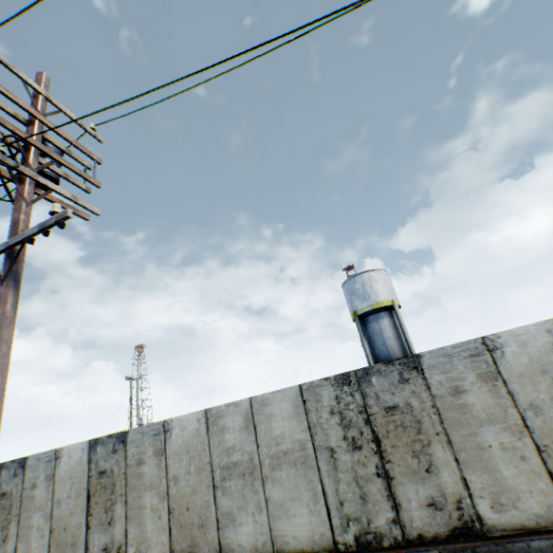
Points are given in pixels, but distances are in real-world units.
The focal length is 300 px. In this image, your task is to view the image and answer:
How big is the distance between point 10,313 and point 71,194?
2.40m

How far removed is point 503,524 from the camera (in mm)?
4545

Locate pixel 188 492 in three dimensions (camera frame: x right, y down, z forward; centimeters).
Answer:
(-194, 482, 667)

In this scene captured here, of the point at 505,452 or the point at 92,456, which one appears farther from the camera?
the point at 92,456

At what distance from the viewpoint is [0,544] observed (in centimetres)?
818

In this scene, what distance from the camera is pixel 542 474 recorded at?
4559 millimetres

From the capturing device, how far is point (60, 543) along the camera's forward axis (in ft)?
24.6

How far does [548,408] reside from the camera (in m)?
4.79

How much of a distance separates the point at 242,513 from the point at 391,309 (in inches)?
800

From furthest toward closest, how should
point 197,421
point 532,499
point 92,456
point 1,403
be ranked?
point 92,456, point 197,421, point 532,499, point 1,403

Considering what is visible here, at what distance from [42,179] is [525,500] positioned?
30.0ft

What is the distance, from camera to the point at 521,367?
16.8ft

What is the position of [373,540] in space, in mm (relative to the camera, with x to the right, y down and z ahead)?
(1699, 4613, 5112)

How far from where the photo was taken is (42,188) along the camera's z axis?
5809mm

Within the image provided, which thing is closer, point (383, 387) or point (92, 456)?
point (383, 387)

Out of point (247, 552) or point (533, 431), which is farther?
point (247, 552)

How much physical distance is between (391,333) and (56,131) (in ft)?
73.9

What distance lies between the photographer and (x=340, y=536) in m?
5.31

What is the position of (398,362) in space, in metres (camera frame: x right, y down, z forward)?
(2.44, 1.73, 5.89)

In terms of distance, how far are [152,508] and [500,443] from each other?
7315mm

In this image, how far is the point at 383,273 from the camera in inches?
977

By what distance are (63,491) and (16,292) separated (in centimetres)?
701

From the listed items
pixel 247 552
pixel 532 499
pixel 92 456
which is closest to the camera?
pixel 532 499
